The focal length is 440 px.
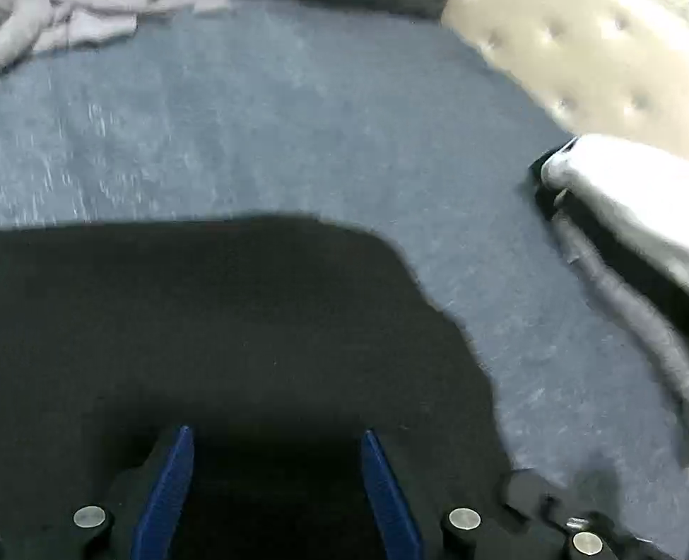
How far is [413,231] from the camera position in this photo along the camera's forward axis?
1.196ft

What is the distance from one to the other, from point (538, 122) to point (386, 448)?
0.702 m

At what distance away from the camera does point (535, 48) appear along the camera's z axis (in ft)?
2.221

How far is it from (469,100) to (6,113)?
1.921 feet

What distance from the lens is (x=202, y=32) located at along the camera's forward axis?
1.554 feet

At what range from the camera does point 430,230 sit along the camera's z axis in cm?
37.5

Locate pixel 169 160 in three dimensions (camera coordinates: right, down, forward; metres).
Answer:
(-0.129, -0.093, 0.303)

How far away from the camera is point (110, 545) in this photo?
6.1cm

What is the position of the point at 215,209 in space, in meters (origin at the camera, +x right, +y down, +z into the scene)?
(-0.087, -0.049, 0.288)

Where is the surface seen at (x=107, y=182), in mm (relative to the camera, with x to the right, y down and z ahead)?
(-161, -71, 265)

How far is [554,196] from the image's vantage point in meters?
0.445

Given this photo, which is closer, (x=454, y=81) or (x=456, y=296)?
(x=456, y=296)

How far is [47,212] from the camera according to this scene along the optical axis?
229 mm

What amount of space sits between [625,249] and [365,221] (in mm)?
269

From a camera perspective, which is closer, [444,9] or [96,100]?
[96,100]

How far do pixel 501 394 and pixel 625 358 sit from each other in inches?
7.46

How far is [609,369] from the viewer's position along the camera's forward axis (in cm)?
35.4

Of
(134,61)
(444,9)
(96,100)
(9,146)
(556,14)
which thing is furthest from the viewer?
(444,9)

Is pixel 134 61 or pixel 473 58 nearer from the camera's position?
pixel 134 61

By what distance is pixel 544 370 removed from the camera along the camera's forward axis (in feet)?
1.068

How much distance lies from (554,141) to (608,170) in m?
0.270

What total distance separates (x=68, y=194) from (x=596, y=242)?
0.475 metres

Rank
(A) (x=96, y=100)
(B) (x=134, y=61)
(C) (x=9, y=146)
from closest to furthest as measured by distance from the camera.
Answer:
(C) (x=9, y=146) → (A) (x=96, y=100) → (B) (x=134, y=61)
